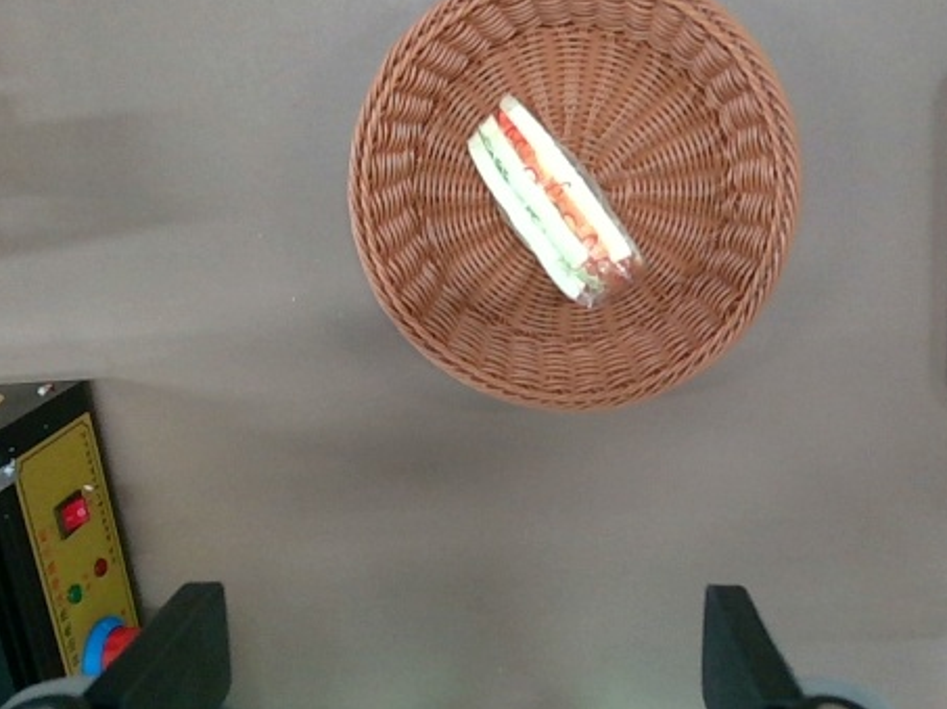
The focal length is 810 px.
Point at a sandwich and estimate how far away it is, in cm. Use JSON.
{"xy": [552, 201], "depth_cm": 49.4}
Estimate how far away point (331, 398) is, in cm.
63.0
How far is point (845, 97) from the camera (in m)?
0.563
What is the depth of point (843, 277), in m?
0.596
